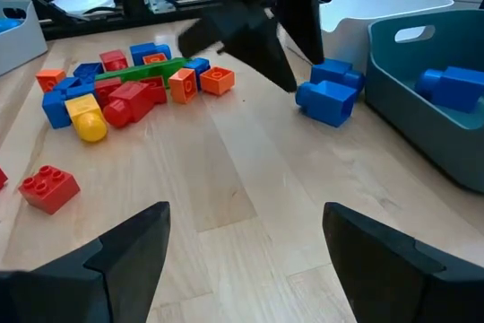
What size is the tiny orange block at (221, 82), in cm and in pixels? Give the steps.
Actual span ≈ 4.6 cm
Edges: (200, 75), (233, 86)
Apparent span = √((233 − 200)² + (86 − 75)²) = 35 px
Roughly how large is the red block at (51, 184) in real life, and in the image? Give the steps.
Actual span ≈ 3.9 cm
Edges: (30, 204), (66, 172)
Apparent span = √((66 − 30)² + (204 − 172)²) = 48 px
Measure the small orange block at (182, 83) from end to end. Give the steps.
Actual span ≈ 4.1 cm
Edges: (180, 69), (185, 103)
Apparent span = √((185 − 180)² + (103 − 69)²) = 34 px
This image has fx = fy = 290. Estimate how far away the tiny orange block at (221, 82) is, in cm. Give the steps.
Depth = focal length × actual span ÷ apparent span = 290 × 4.6 ÷ 35 = 38.1 cm
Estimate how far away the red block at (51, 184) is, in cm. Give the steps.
Depth = focal length × actual span ÷ apparent span = 290 × 3.9 ÷ 48 = 23.6 cm
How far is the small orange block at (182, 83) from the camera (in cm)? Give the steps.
Depth = focal length × actual span ÷ apparent span = 290 × 4.1 ÷ 34 = 35.0 cm
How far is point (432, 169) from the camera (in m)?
0.25
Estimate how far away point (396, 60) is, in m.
0.34
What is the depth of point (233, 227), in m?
0.22
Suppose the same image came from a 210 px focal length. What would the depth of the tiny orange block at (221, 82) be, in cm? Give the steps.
Depth = focal length × actual span ÷ apparent span = 210 × 4.6 ÷ 35 = 27.6 cm
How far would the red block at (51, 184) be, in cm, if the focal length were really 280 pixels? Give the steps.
Depth = focal length × actual span ÷ apparent span = 280 × 3.9 ÷ 48 = 22.8 cm
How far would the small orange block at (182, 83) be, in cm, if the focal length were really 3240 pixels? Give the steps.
Depth = focal length × actual span ÷ apparent span = 3240 × 4.1 ÷ 34 = 390.7 cm
